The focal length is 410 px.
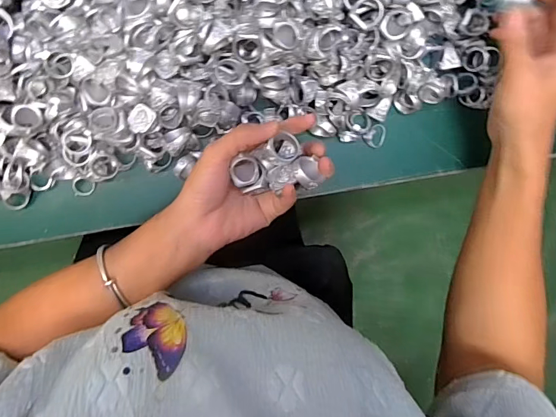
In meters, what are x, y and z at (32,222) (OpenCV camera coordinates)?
(-0.245, 0.014, 0.387)

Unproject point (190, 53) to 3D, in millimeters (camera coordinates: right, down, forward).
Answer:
(-73, -129, 319)

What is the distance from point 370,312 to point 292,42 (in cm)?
99.3

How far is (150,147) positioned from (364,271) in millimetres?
920

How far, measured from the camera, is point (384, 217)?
45.16 inches

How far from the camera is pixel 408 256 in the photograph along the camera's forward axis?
114.7 centimetres

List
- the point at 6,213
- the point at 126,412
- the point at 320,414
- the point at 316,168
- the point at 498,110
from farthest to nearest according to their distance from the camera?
the point at 6,213, the point at 498,110, the point at 316,168, the point at 320,414, the point at 126,412

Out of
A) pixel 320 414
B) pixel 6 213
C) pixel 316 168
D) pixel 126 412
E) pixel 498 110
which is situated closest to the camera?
pixel 126 412

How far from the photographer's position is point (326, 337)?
26.0 centimetres

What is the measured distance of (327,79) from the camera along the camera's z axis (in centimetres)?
35.9

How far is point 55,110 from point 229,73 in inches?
5.91

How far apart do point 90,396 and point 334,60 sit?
302mm

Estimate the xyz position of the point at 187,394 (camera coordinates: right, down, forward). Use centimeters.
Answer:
(-4.7, 9.5, 21.5)

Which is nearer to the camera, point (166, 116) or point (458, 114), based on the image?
point (166, 116)

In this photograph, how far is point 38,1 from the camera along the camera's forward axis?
0.30 meters

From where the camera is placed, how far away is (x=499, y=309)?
1.239 feet

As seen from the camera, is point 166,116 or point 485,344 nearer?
point 166,116

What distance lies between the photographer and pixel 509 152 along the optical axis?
346mm

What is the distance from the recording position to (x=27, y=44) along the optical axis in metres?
0.31

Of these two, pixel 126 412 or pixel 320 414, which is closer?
pixel 126 412

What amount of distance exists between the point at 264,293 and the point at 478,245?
0.668 feet

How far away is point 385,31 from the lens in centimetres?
34.2

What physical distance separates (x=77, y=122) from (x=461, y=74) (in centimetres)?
36.9
